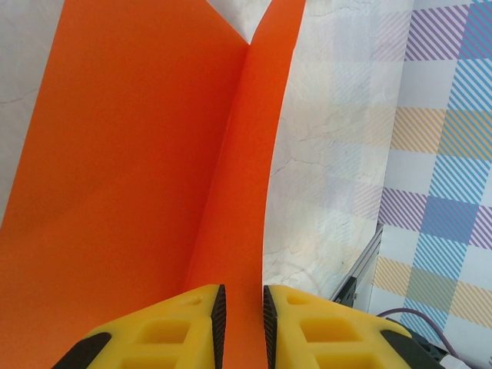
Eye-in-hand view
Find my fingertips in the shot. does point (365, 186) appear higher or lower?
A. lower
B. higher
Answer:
B.
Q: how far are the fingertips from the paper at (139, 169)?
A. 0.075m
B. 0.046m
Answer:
A.
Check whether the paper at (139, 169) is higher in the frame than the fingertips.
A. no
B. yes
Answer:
B.
